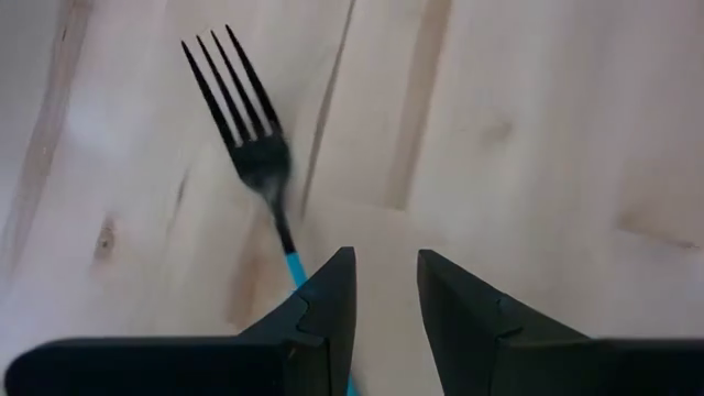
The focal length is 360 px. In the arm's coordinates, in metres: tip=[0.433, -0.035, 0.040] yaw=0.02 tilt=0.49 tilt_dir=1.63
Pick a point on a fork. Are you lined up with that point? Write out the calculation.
Fork: pixel (260, 155)
Going straight down, the gripper lands at: (381, 260)
Offset right in the image ≈ -0.053 m
Offset up in the image ≈ 0.045 m
Image right, in the arm's axes = (cos(yaw), sin(yaw)) = (cos(0.02), sin(0.02)) = (1.000, 0.020)
Image up, in the arm's axes = (-sin(yaw), cos(yaw)) = (-0.020, 1.000)
Move = offset right · image right + offset up · image up = -0.053 · (1.000, 0.020) + 0.045 · (-0.020, 1.000) = (-0.054, 0.044) m
Target = tip + move = (0.433, -0.035) + (-0.054, 0.044) = (0.379, 0.009) m
Distance to move = √((-0.054)² + 0.044²) = 0.070 m
Lined up (within 0.02 m)? 0.070 ≥ 0.02, so no
